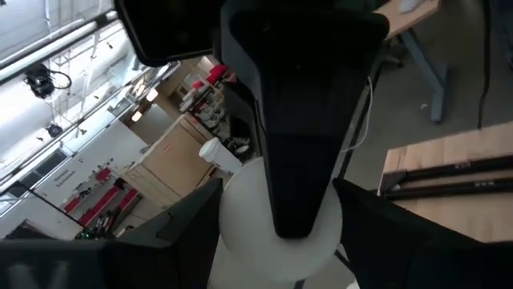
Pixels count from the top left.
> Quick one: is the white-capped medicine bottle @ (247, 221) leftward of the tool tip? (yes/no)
Yes.
